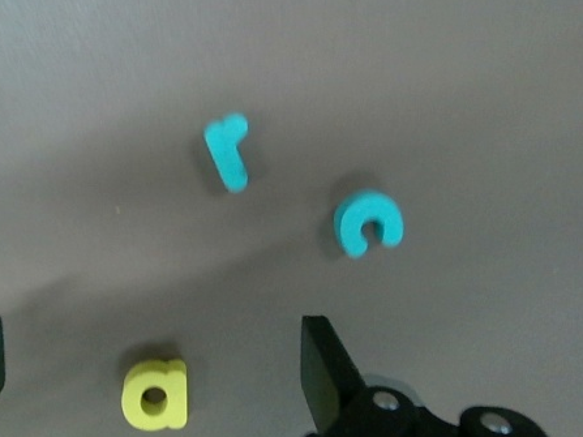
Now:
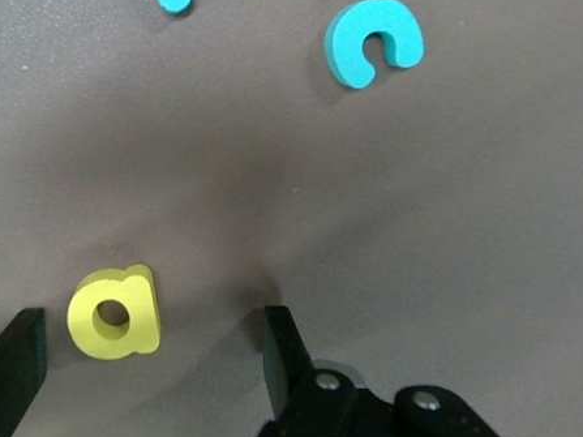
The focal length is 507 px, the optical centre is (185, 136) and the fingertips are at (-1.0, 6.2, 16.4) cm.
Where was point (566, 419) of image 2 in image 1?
out of view
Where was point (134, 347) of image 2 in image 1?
[168, 423]
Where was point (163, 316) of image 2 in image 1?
[190, 401]
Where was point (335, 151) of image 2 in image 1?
[332, 295]
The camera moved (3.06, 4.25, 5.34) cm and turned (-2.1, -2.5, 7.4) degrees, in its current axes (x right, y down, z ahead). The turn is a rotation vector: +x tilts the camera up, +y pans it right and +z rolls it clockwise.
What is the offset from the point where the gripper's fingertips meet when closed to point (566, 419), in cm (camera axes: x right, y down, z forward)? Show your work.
Same point in image 1: out of view, so can't triangulate
Depth by eye ≈ 16.0 cm
Right of the camera = (x - centre x) × depth / focal length = (566 - 185) × 16.0 / 507 = 12.0 cm
Down from the camera = (y - centre y) × depth / focal length = (419 - 136) × 16.0 / 507 = 8.9 cm
From the fingertips = (right, down, depth) - fingertips = (12.0, 8.9, 16.0) - (-1.0, 6.2, 16.4) = (13.0, 2.7, -0.4) cm
Between the fingers? no
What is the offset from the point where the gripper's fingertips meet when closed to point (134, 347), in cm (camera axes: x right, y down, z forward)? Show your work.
Same point in image 1: (168, 423)
Lens distortion: small
Without the rotation = (168, 423) rotated by (2.1, 2.5, -7.4) degrees = (225, 398)
Disparity in x = 225 - 134 = 91 px
Pixels from centre = 225 - 185 = 40 px
Depth = (focal length × move right - pixels from centre × move ahead) / disparity = (507 × 3.06 - 40 × 5.34) / 91 = (1551.42 - 213.6) / 91 = 1337.82 / 91 = 14.7 cm
Right of the camera = (x - centre x) × depth / focal length = (134 - 185) × 14.7 / 507 = -1.5 cm
Down from the camera = (y - centre y) × depth / focal length = (347 - 136) × 14.7 / 507 = 6.1 cm
From the fingertips = (right, down, depth) - fingertips = (-1.5, 6.1, 14.7) - (-1.0, 6.2, 16.4) = (-0.5, -0.1, -1.7) cm
Between the fingers? yes
